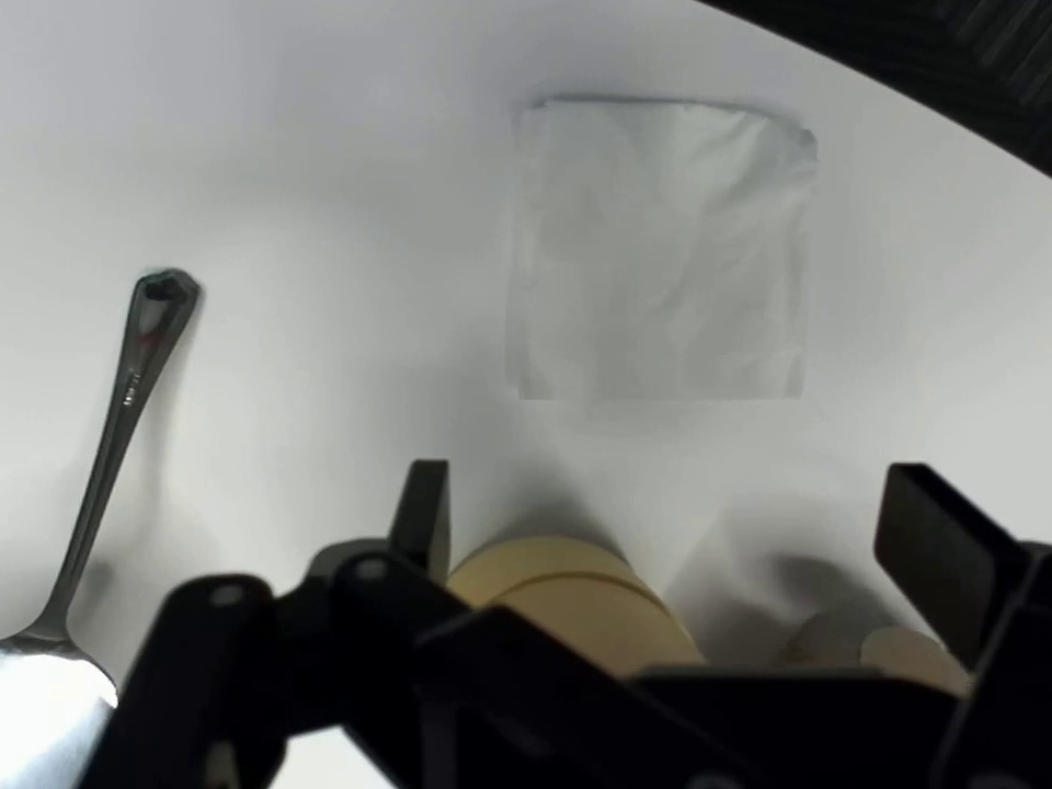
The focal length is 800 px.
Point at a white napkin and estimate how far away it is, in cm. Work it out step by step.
Location: (658, 294)
Opposite edges: (652, 399), (670, 102)
Span in pixels = sqrt((670 - 652)**2 + (399 - 102)**2) = 298 px
Physical span ~ 10.8 cm
Depth = focal length * physical span / span in pixels = 800 * 10.8 / 298 = 29.0 cm
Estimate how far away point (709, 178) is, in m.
0.30
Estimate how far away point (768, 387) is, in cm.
31.0
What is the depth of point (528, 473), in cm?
30.3
